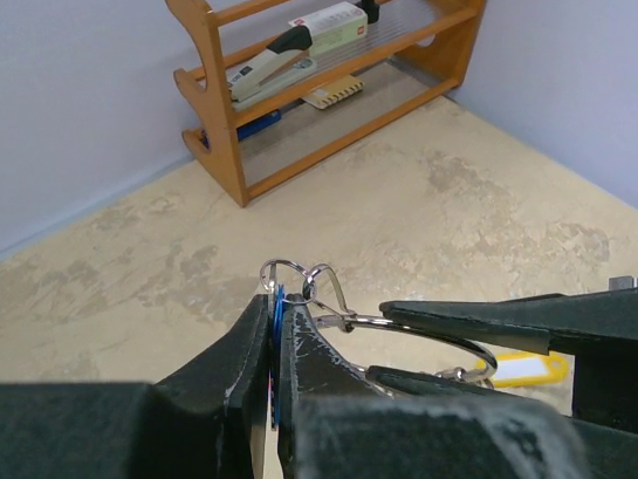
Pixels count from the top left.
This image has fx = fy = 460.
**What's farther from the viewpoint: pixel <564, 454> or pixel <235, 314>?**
Pixel <235, 314>

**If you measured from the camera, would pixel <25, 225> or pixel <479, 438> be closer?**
Pixel <479, 438>

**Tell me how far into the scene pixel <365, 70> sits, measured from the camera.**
901 millimeters

